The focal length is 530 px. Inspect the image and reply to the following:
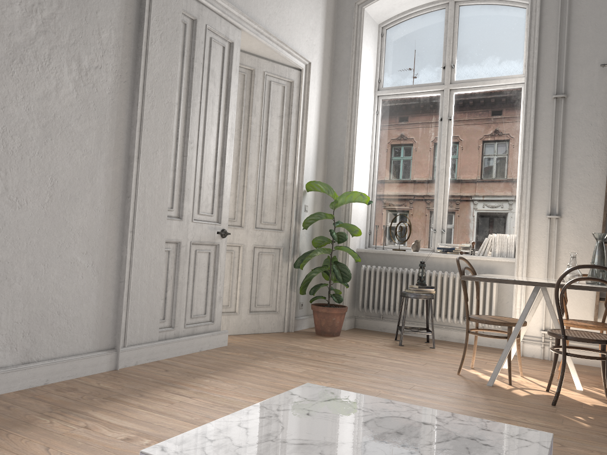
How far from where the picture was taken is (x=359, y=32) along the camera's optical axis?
6129mm

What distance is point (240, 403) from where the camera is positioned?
299 centimetres

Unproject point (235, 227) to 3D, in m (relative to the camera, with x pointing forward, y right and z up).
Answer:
(5.18, -0.67, 0.05)

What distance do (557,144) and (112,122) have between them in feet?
13.2

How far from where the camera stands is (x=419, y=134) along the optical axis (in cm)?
624

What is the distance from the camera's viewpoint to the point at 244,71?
5241 millimetres

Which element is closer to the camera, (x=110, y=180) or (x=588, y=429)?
(x=588, y=429)

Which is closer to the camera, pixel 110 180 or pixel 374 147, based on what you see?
pixel 110 180

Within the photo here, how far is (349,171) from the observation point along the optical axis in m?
6.09

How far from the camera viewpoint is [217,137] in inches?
178

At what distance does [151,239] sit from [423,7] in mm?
4447

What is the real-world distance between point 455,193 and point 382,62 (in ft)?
6.21

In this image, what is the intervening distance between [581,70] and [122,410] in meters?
4.89

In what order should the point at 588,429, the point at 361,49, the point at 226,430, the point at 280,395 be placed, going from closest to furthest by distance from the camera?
the point at 226,430
the point at 280,395
the point at 588,429
the point at 361,49

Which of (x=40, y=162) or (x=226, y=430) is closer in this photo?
(x=226, y=430)

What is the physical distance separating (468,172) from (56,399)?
15.5ft

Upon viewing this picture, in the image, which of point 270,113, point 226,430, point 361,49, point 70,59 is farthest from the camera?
point 361,49

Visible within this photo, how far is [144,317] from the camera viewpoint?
381cm

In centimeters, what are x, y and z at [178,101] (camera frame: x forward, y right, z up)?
(408, -97, 102)

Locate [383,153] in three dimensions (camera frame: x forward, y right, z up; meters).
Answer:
(6.44, 0.98, 0.97)

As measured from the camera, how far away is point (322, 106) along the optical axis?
610cm

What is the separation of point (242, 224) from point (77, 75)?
2333mm

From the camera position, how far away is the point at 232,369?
3.78m
